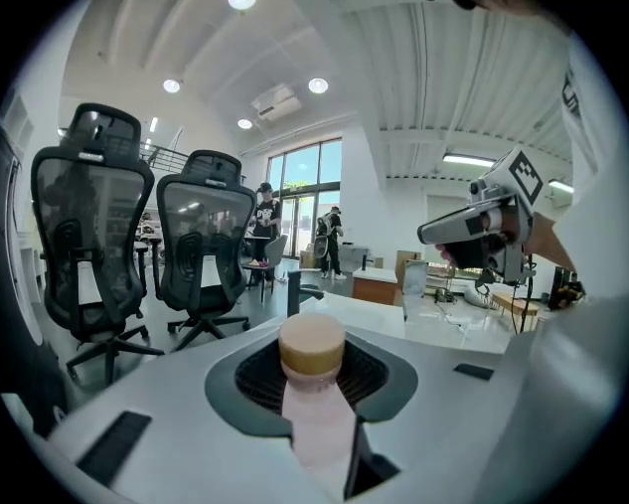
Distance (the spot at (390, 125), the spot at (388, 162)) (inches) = 46.2
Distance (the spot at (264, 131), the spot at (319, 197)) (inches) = 136.3
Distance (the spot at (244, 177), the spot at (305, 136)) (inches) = 123.9
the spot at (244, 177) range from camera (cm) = 585.2
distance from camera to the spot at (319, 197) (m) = 4.752
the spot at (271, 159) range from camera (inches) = 218.1
